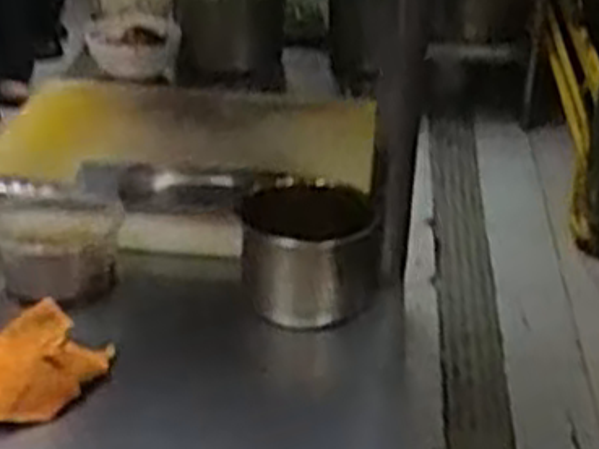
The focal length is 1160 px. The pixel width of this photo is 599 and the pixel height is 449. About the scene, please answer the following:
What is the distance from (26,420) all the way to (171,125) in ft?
1.712

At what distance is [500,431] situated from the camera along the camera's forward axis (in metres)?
2.228

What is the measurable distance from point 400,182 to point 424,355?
4.279 feet

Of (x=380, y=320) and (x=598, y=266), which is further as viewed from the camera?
(x=598, y=266)

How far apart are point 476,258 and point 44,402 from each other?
2.031 meters

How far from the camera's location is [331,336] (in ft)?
3.207

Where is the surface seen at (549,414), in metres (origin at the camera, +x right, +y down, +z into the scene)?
(0.500, 0.379, 2.306)

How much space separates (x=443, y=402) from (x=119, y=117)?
1182 mm

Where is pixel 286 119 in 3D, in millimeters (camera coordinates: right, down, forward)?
(-15, -121, 1342)

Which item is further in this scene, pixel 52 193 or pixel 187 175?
pixel 187 175

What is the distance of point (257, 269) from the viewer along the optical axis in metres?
1.000

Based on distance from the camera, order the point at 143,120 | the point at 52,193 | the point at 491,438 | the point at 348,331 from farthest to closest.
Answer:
the point at 491,438 > the point at 143,120 > the point at 52,193 > the point at 348,331

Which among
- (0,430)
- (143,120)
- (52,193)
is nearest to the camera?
(0,430)

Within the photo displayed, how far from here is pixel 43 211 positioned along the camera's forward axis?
1085 millimetres

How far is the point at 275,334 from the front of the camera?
99.8 cm

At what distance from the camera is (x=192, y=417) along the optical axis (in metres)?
0.906

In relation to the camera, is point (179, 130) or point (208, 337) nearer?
point (208, 337)

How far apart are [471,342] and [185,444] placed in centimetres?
165.3

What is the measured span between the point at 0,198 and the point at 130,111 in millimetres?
262

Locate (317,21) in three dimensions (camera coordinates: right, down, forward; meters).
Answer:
(0.026, -0.294, 1.693)

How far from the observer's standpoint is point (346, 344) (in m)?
0.967

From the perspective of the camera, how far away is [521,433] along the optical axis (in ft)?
7.297

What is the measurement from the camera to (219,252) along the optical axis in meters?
1.073
